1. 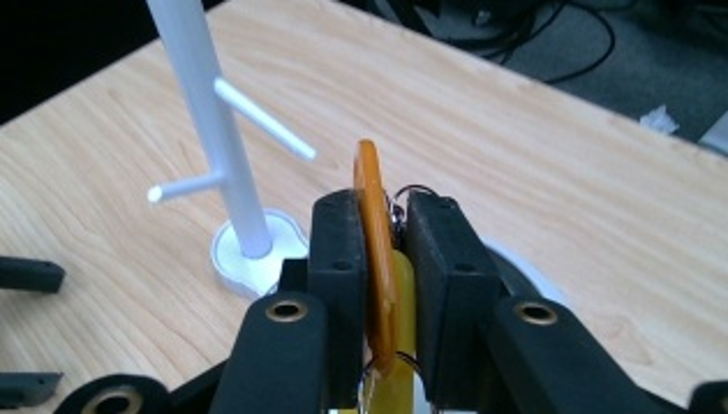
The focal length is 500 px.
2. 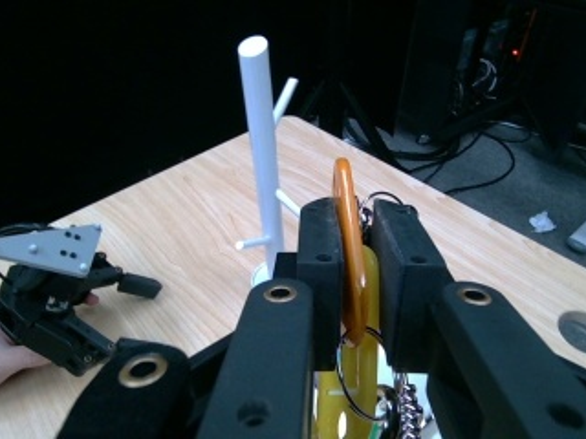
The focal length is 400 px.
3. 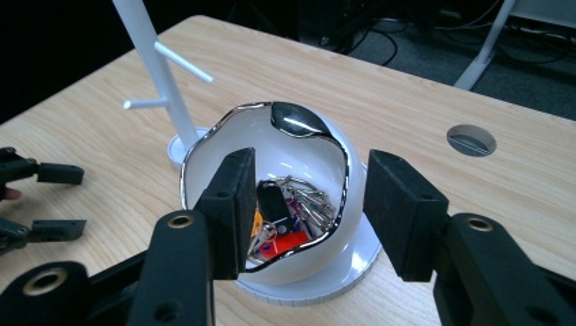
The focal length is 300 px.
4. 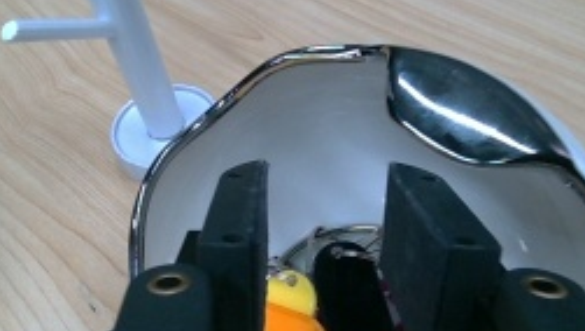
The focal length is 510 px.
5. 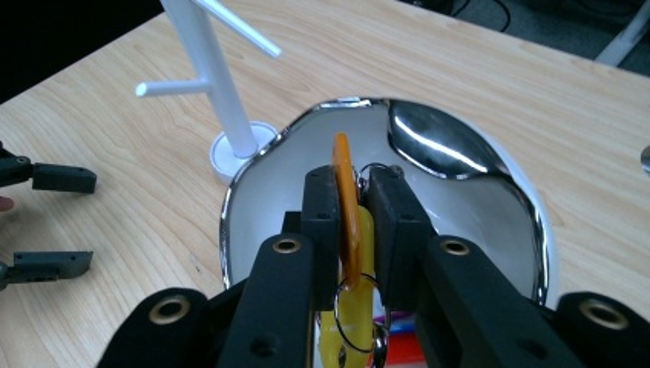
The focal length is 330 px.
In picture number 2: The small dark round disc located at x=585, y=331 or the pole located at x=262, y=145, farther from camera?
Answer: the small dark round disc
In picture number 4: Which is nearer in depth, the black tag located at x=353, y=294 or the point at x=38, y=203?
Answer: the black tag located at x=353, y=294
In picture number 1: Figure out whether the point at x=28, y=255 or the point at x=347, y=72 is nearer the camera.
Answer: the point at x=28, y=255
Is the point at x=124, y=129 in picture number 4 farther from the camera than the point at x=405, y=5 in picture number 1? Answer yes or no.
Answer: no
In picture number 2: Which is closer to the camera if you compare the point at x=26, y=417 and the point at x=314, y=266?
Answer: the point at x=314, y=266
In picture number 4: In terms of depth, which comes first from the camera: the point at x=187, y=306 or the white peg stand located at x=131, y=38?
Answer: the point at x=187, y=306
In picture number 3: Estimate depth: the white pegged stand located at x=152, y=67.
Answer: 254mm
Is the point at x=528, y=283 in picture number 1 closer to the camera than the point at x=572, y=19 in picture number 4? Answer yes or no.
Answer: yes
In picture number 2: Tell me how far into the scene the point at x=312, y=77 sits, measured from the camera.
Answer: 1406mm
